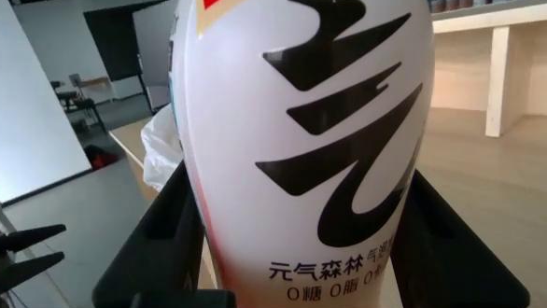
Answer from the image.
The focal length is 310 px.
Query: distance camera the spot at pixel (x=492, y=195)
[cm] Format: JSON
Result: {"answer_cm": 35.0}
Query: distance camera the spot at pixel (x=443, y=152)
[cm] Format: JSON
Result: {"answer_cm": 46.2}
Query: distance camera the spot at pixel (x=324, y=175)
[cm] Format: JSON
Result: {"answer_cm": 6.8}
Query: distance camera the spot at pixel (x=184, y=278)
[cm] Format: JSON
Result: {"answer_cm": 7.6}
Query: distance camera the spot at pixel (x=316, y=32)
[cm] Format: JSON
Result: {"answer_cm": 5.6}
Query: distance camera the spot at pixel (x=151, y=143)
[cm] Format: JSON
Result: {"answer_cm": 61.4}
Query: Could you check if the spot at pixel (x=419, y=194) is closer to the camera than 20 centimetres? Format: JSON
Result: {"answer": true}
